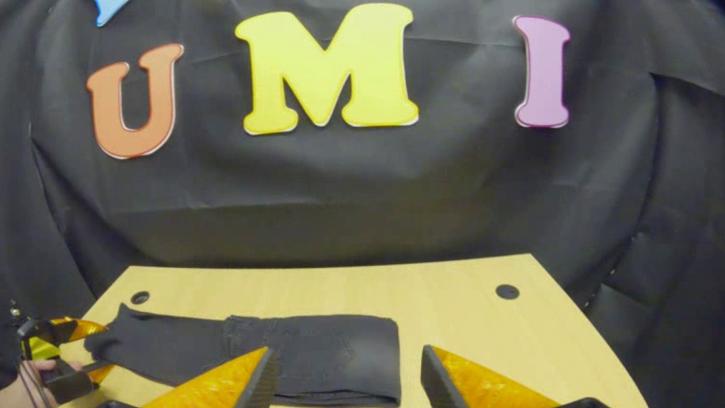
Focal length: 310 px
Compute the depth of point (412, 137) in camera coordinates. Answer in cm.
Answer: 60 cm
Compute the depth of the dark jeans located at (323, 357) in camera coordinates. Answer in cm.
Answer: 40 cm
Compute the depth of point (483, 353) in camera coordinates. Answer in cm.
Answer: 43 cm
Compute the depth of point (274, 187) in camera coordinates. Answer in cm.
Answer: 64 cm
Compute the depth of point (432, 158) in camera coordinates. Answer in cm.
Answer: 61 cm
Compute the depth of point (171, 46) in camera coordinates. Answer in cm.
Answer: 50 cm
